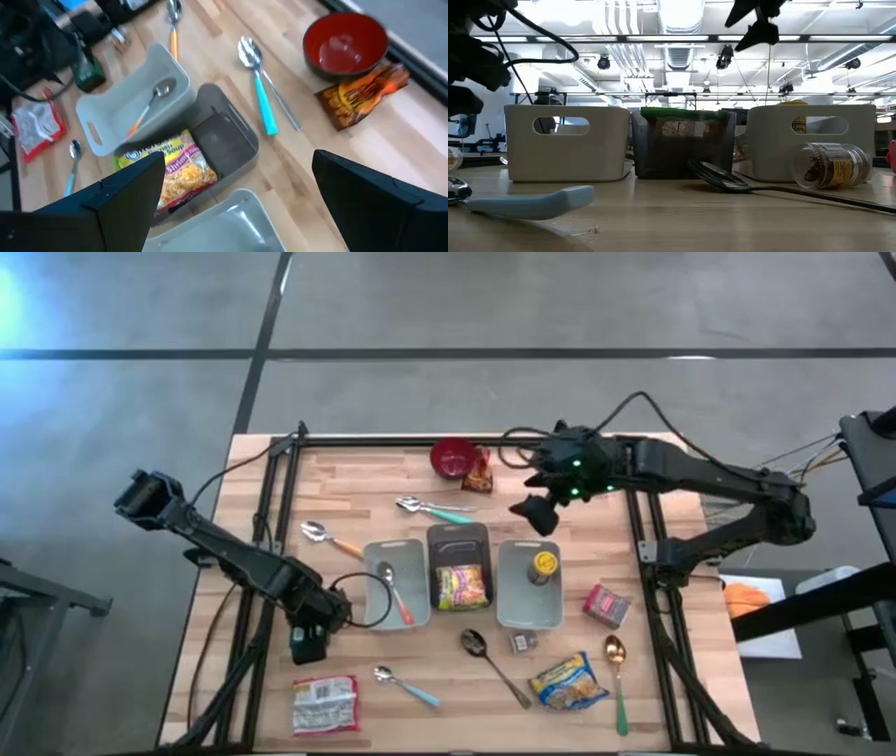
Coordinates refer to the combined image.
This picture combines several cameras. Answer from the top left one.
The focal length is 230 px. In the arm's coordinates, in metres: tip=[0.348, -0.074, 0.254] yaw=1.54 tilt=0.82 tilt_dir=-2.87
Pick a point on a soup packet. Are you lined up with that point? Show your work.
Soup packet: pixel (175, 171)
Where the gripper would land if lowered vertically: (284, 203)
Offset right in the image ≈ -0.144 m
Offset up in the image ≈ 0.043 m
Image right, in the arm's axes = (cos(yaw), sin(yaw)) = (cos(1.54), sin(1.54)) = (0.031, 1.000)
Image up, in the arm's axes = (-sin(yaw), cos(yaw)) = (-1.000, 0.031)
Move = offset right × image right + offset up × image up = -0.144 × (0.031, 1.000) + 0.043 × (-1.000, 0.031) = (-0.047, -0.143) m
Target = tip + move = (0.348, -0.074) + (-0.047, -0.143) = (0.301, -0.217) m
Distance to move = √((-0.047)² + (-0.143)²) = 0.151 m
Lined up (within 0.02 m)? 0.151 ≥ 0.02, so no
